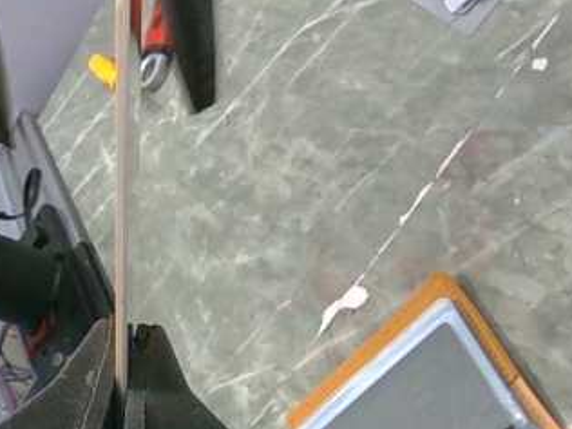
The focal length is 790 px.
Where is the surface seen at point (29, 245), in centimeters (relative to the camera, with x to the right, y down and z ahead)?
(-19.9, 2.4, 58.7)

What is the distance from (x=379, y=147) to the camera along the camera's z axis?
39.8 cm

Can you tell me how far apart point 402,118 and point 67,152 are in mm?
393

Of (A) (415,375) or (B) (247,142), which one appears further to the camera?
(B) (247,142)

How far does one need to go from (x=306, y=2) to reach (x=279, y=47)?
0.103 ft

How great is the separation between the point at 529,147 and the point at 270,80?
0.199 metres

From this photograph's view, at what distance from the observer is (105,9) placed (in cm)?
75.9

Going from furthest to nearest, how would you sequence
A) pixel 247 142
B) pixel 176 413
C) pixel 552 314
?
1. pixel 247 142
2. pixel 552 314
3. pixel 176 413

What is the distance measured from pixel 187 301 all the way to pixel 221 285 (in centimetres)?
3.1

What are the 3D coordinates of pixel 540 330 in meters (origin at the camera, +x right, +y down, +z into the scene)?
(0.090, 0.042, 0.300)

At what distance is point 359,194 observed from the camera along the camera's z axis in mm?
396

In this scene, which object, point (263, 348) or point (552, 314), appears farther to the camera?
point (263, 348)

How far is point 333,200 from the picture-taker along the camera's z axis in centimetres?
40.8

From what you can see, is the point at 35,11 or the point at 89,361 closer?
the point at 89,361

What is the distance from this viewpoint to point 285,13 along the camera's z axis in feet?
1.661

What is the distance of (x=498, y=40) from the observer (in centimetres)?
36.7

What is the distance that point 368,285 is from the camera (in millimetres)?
369

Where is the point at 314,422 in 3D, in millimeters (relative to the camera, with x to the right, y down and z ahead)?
(11, 91, 346)

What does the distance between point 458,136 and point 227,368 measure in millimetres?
168

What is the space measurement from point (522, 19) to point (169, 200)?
25.8 cm

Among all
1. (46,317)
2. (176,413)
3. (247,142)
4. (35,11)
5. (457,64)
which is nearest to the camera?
(176,413)

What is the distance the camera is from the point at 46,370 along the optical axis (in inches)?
22.10

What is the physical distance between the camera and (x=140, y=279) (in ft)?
1.711
